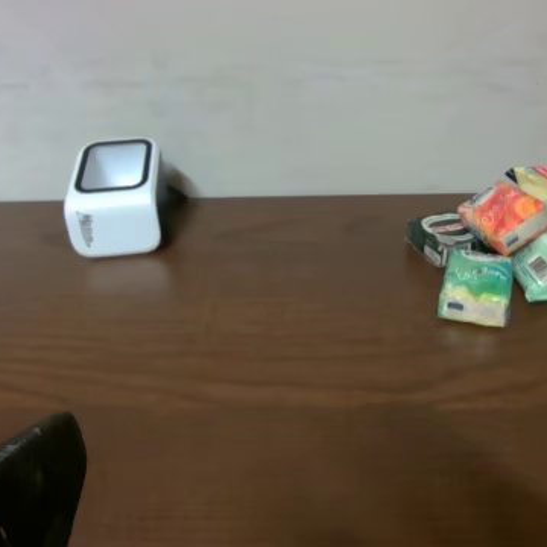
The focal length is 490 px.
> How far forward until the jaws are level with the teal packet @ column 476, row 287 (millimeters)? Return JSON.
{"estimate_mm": 272}
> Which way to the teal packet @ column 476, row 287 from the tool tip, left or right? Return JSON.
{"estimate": "right"}
